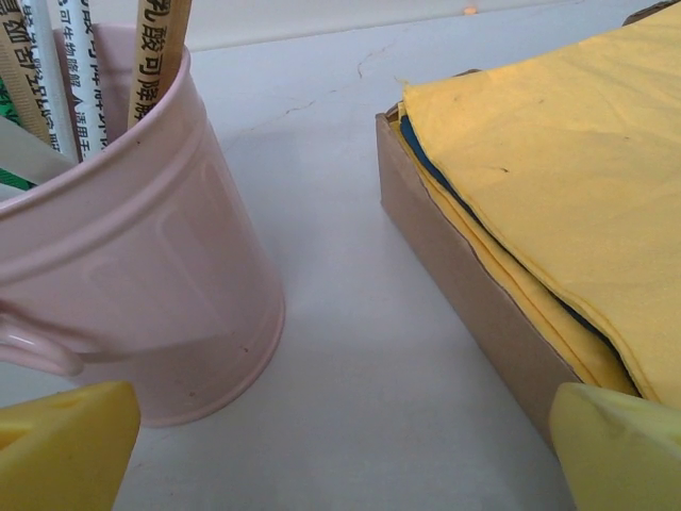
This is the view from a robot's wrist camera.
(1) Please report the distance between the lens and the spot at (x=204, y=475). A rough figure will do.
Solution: 0.15 meters.
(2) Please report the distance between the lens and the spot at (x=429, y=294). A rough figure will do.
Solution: 0.19 meters.
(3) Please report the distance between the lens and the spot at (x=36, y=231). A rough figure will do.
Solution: 0.09 meters.
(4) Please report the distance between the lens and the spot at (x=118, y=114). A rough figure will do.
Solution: 0.14 meters.
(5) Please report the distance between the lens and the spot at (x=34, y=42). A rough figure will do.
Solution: 0.13 meters.
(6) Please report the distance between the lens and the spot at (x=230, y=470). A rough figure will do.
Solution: 0.15 meters.
